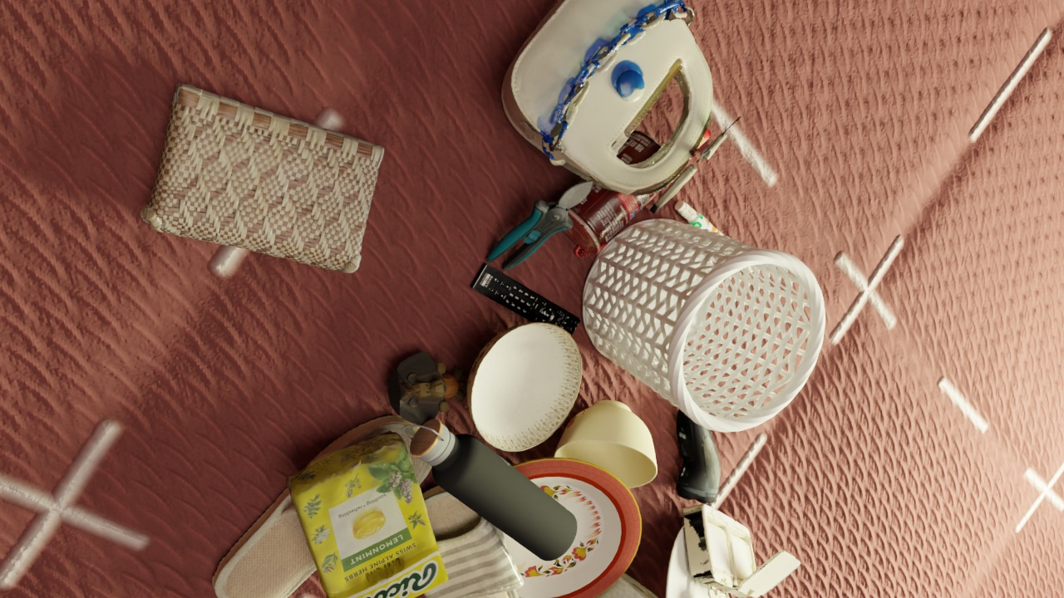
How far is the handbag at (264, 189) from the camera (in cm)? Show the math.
Edge pixels: (161, 154), (368, 211)
Real size across the line of sight ~ 18.9 cm
Size in pixels = sqrt((368 - 161)**2 + (211 - 154)**2) = 215 px
Focal length ~ 760 px
Distance from the camera = focal length * real size / size in pixels = 760 * 18.9 / 215 = 66.8 cm
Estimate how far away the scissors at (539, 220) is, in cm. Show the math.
Edge pixels: (487, 262), (593, 186)
Real size across the line of sight ~ 13.1 cm
Size in pixels = sqrt((593 - 487)**2 + (262 - 186)**2) = 130 px
Distance from the camera = focal length * real size / size in pixels = 760 * 13.1 / 130 = 76.6 cm
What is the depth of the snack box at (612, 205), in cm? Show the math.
Edge pixels: (660, 145), (573, 252)
Real size across the line of sight ~ 14.5 cm
Size in pixels = sqrt((660 - 573)**2 + (252 - 145)**2) = 138 px
Distance from the camera = focal length * real size / size in pixels = 760 * 14.5 / 138 = 79.9 cm
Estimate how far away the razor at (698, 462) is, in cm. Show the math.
Edge pixels: (686, 415), (686, 499)
Real size across the line of sight ~ 10.7 cm
Size in pixels = 499 - 415 = 84 px
Distance from the camera = focal length * real size / size in pixels = 760 * 10.7 / 84 = 96.8 cm
